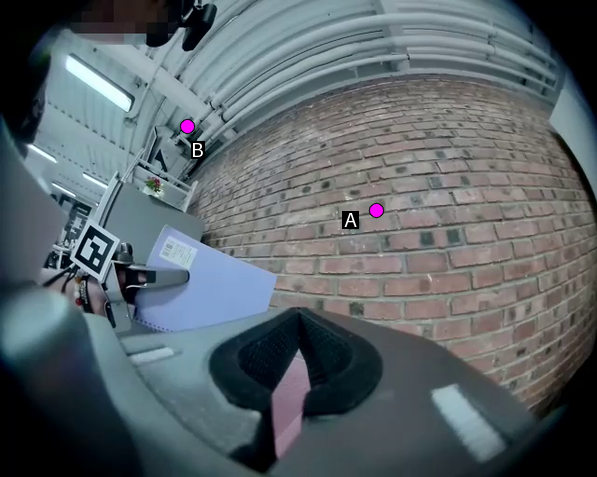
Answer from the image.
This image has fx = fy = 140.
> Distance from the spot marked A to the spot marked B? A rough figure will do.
234cm
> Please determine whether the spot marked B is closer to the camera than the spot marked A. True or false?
false
